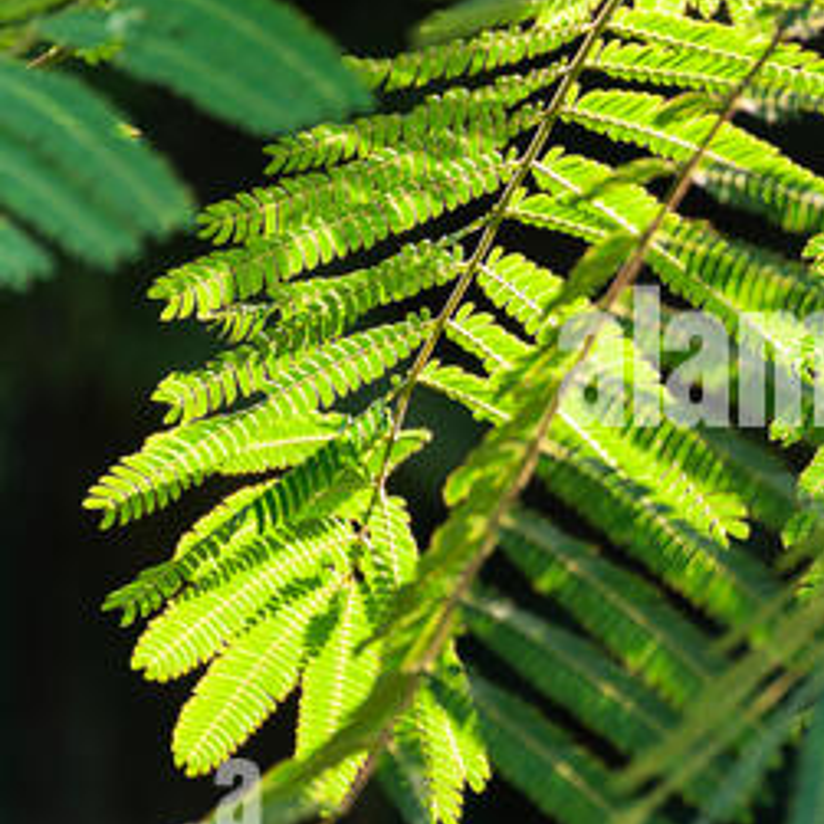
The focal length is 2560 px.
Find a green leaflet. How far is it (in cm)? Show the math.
Location: (218, 50)
Opposite edges: (64, 14), (366, 100)
Size in the image = √((366 - 64)² + (100 - 14)²) = 314 px
Actual size ≈ 9.0 cm
Distance from the camera = focal length × actual size / size in the image = 2560 × 9.0 / 314 = 73.4 cm
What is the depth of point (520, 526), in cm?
80.6
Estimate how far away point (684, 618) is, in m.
0.79
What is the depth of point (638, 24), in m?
0.98
